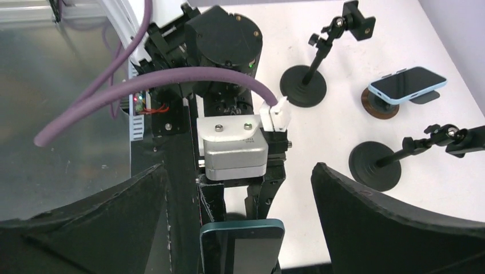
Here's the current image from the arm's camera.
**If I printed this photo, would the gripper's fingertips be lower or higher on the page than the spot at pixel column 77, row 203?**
higher

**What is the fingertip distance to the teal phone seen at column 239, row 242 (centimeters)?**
9.9 centimeters

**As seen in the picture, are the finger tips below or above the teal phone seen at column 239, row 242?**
above

